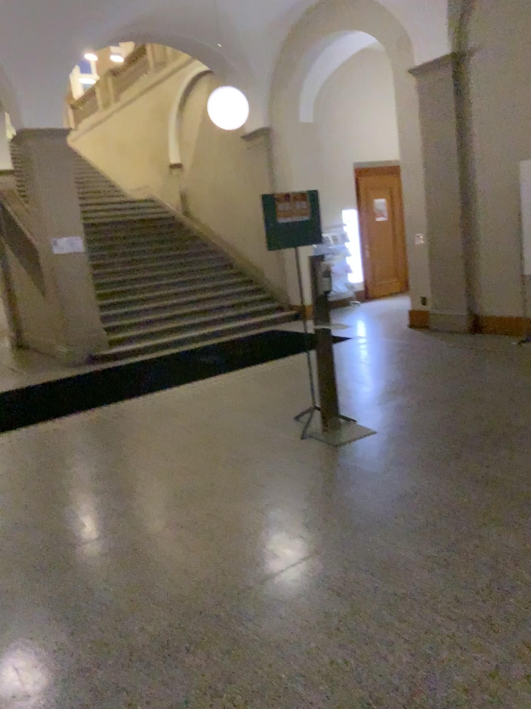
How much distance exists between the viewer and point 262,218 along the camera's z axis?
4418 millimetres

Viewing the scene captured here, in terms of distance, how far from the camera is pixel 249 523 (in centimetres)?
317

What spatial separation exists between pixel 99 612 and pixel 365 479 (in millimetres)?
1697

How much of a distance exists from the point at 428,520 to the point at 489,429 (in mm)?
1341

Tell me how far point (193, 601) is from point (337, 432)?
6.75 ft

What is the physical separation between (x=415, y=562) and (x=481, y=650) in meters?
0.58

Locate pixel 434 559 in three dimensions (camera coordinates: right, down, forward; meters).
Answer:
(0.76, 0.95, 2.64)

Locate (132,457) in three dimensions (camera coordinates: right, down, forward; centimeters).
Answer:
(-97, 82, 438)

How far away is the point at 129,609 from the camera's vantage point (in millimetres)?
2537

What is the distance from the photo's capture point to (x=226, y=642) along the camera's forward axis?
2.27 m

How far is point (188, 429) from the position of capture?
4863mm

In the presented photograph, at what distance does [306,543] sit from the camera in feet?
9.55

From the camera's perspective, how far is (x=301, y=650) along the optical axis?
86.0 inches

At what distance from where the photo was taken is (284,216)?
4.43m

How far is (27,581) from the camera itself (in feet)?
9.34

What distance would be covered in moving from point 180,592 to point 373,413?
248 centimetres

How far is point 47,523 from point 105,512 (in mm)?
332

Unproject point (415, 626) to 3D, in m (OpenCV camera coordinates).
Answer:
(0.57, 1.06, 2.24)
